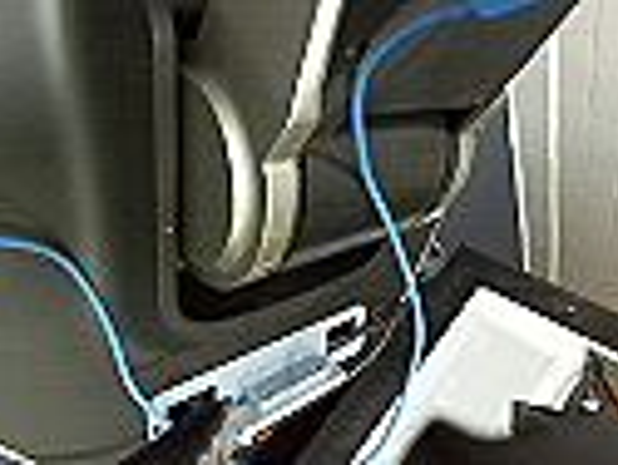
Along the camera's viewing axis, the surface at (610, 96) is 100.8cm out.
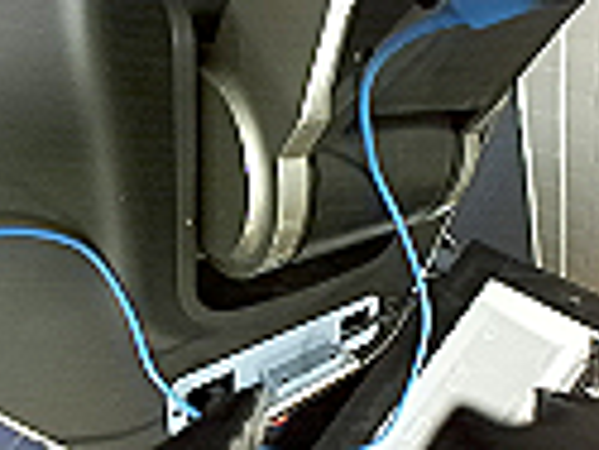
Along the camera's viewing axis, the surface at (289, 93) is 18.2cm out.
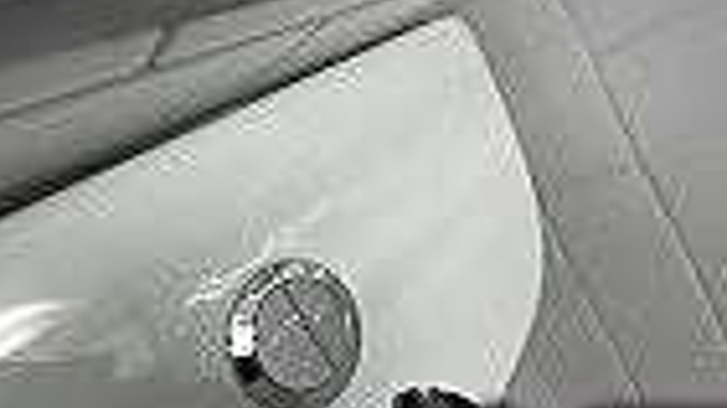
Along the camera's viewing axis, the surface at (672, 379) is 35.6cm out.
